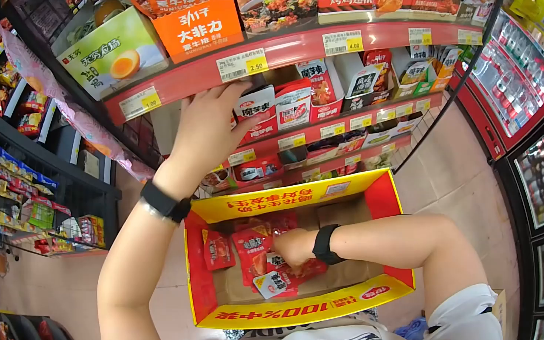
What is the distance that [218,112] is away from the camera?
24.2cm

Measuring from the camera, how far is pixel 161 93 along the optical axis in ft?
0.85

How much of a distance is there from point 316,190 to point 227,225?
0.780 ft

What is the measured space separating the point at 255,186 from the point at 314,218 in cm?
24.7

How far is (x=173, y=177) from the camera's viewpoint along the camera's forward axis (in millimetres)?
233

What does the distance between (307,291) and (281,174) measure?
0.35 meters

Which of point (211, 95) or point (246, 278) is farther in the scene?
point (246, 278)

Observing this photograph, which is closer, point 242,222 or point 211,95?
point 211,95

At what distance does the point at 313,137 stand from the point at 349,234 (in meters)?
0.26

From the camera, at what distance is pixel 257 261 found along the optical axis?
475 mm

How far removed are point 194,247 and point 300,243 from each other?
17.0cm

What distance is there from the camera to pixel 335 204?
0.52 metres

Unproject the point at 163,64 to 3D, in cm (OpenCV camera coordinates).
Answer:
(-13.3, -13.0, 23.5)

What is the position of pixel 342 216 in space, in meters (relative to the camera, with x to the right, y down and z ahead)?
(0.163, 0.107, 0.499)

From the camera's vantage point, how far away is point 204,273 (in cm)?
33.4

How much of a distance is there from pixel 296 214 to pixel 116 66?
1.517 feet

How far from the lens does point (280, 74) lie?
53.4 centimetres

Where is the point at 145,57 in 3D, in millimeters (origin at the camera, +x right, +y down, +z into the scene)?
(-150, -134, 215)

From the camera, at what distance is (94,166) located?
108.2 centimetres

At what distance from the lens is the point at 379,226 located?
0.926 ft
